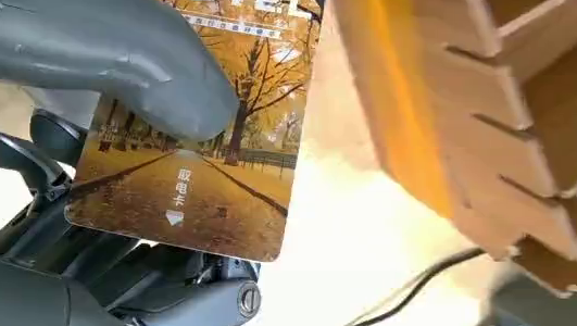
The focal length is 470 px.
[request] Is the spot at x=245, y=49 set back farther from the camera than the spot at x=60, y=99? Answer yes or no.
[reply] No.
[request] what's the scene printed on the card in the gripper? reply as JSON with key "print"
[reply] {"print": "tree-lined path with autumn leaves"}
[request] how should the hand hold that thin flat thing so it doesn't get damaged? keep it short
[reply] pinch gently, don't bend it
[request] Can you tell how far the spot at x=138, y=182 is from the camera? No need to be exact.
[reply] Approx. 118mm.
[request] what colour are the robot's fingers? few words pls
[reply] dark grey
